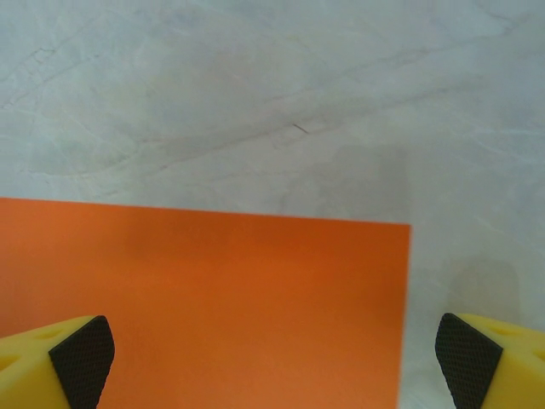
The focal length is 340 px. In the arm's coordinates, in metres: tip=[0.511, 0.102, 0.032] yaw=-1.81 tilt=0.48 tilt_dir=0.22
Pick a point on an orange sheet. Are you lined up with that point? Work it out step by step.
Orange sheet: pixel (237, 311)
Spot straight below the gripper: (284, 312)
Offset right in the image ≈ -0.016 m
Offset up in the image ≈ -0.001 m
Image right, in the arm's axes = (cos(yaw), sin(yaw)) = (cos(-1.81), sin(-1.81)) = (-0.237, -0.972)
Image up, in the arm's axes = (-sin(yaw), cos(yaw)) = (0.972, -0.237)
Move = offset right * image right + offset up * image up = -0.016 * (-0.237, -0.972) + (-0.001) * (0.972, -0.237) = (0.003, 0.016) m
Goal = tip + move = (0.511, 0.102) + (0.003, 0.016) = (0.514, 0.118) m
Length of the move = sqrt(0.003^2 + 0.016^2) = 0.016 m
Lined up (within 0.02 m)? 0.016 < 0.02, so yes
